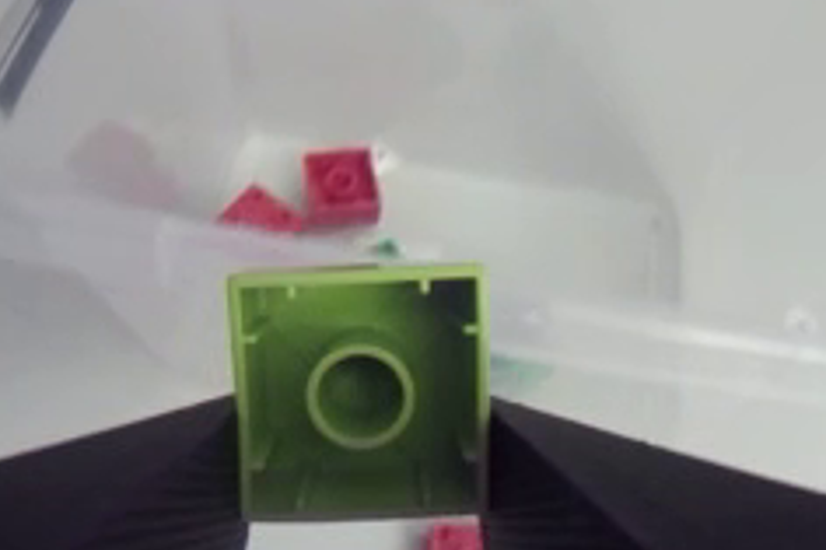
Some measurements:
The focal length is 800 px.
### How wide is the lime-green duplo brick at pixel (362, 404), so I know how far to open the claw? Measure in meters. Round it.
0.03 meters

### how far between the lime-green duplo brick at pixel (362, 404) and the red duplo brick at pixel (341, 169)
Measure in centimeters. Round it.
26 centimeters

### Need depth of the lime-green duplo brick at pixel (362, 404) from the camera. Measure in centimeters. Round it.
10 centimeters

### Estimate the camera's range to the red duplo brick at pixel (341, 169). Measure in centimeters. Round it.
36 centimeters

